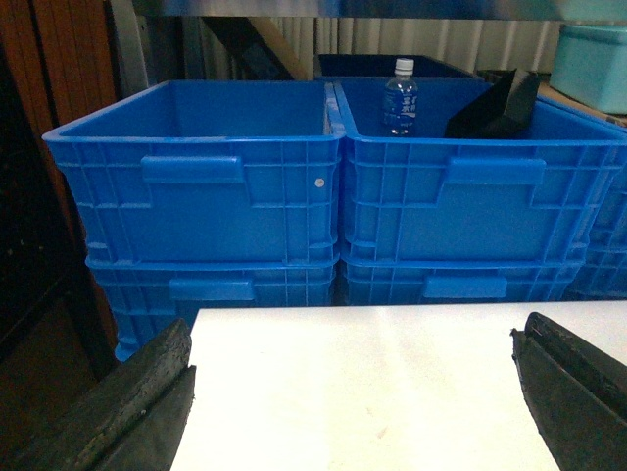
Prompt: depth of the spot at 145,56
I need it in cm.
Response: 67

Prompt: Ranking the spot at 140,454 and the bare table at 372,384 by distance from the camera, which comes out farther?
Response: bare table at 372,384

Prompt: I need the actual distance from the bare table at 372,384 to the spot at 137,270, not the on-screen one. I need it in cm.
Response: 30

